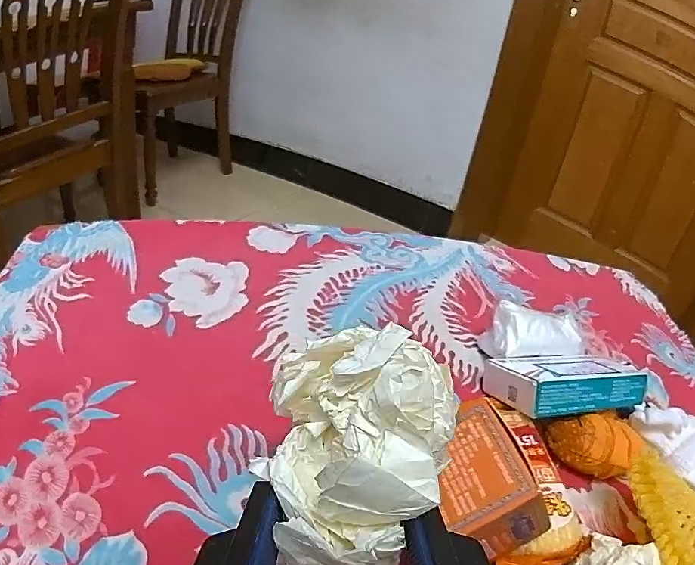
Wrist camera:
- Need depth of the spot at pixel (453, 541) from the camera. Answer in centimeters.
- Depth: 8.8 centimeters.
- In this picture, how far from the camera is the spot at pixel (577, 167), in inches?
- It's roughly 56.4 inches from the lens.
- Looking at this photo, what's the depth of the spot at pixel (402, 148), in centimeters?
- Depth: 156.1 centimeters.
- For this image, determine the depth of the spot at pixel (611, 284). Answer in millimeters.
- About 411 millimeters.
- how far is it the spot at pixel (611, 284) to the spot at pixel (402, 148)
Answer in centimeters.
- Straight line: 123.9 centimeters.
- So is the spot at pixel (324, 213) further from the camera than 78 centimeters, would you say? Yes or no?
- yes
